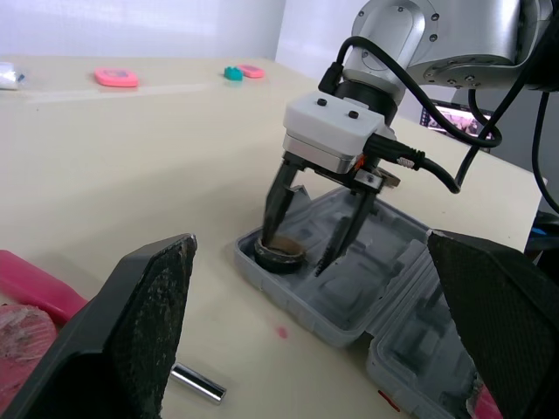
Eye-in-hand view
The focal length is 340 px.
The distance separating the tape roll near (279,257) and pixel (458,84) is roughly 18.1 centimetres.
Pixel (458,84) has a depth from the camera of 24.3 centimetres.
The depth at the tape roll near (279,257) is 25.8 centimetres.
